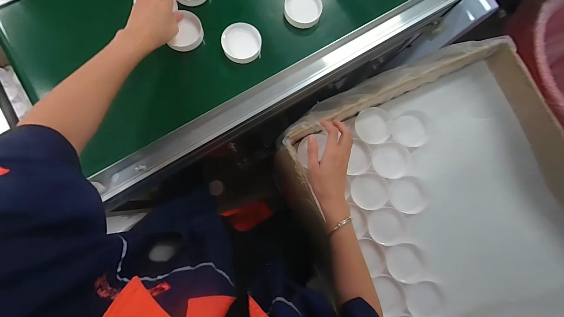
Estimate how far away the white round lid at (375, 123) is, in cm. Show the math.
Edge pixels: (372, 107), (372, 144)
Real size ≈ 7.9 cm
Size in pixels = 144 − 107 = 37 px
Focal length ≈ 240 px
Distance from the camera = focal length × real size ÷ size in pixels = 240 × 7.9 ÷ 37 = 51.2 cm
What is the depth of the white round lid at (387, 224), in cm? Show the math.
Edge pixels: (367, 224), (407, 224)
Real size ≈ 8.1 cm
Size in pixels = 407 − 367 = 40 px
Distance from the camera = focal length × real size ÷ size in pixels = 240 × 8.1 ÷ 40 = 48.6 cm
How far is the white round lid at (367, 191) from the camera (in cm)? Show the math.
Edge pixels: (370, 172), (370, 210)
Real size ≈ 8.0 cm
Size in pixels = 210 − 172 = 38 px
Distance from the camera = focal length × real size ÷ size in pixels = 240 × 8.0 ÷ 38 = 50.5 cm
